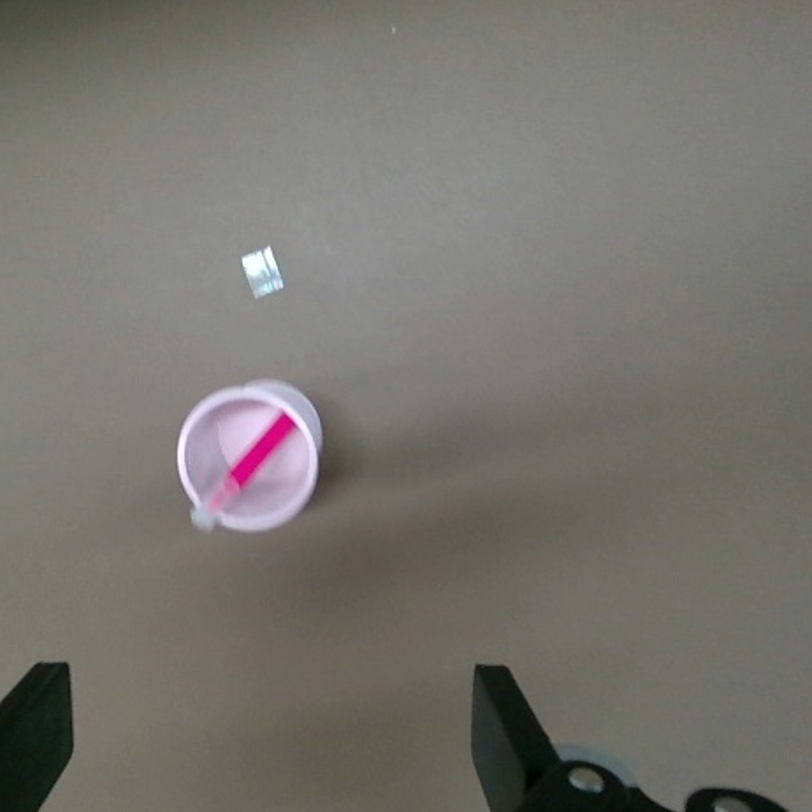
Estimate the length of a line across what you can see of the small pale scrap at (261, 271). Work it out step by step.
Actual span ≈ 3.2 cm
Edge pixels: (254, 252), (270, 293)
Span in pixels = √((270 − 254)² + (293 − 252)²) = 44 px
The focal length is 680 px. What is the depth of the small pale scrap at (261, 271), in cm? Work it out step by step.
Depth = focal length × actual span ÷ span in pixels = 680 × 3.2 ÷ 44 = 49.5 cm
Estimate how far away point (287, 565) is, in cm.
53.6
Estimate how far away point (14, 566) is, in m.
0.549
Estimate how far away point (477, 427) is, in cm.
50.4
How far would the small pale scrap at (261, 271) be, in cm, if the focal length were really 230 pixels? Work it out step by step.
Depth = focal length × actual span ÷ span in pixels = 230 × 3.2 ÷ 44 = 16.7 cm
